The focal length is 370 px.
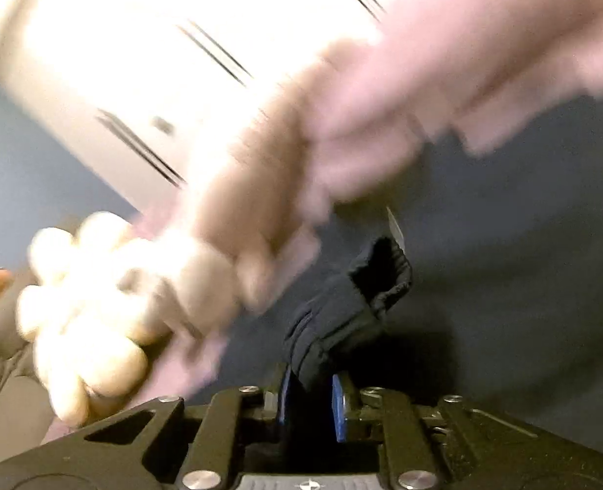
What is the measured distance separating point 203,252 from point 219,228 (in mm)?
43

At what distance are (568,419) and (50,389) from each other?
0.90 m

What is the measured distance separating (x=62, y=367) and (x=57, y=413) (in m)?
0.11

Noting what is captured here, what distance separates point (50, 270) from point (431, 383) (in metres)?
0.94

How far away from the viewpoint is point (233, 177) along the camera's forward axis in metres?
0.53

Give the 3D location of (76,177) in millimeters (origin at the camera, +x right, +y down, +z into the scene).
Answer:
(-1543, -504, 2167)

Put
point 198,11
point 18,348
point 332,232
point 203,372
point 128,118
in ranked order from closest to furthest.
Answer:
point 332,232, point 203,372, point 18,348, point 198,11, point 128,118

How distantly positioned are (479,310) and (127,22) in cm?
239.3

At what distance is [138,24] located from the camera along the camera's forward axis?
1759 mm

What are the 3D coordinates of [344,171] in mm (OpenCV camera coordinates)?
(61, -106, 517)

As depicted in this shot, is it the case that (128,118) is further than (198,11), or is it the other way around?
(128,118)

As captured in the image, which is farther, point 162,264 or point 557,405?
point 162,264

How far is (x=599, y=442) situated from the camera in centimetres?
9.7

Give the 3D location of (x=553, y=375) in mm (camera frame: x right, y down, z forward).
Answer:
(122, 59, 138)

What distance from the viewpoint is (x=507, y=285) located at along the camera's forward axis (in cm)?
19.5

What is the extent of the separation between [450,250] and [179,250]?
416 mm

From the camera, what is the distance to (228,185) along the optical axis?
20.91 inches

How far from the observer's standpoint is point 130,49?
1842 mm

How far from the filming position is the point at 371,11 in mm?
1652

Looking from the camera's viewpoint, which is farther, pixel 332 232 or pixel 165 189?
pixel 165 189

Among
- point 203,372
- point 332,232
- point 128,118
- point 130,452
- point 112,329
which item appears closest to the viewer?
point 130,452

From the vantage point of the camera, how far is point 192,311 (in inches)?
21.71

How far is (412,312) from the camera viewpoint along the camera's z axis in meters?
0.24
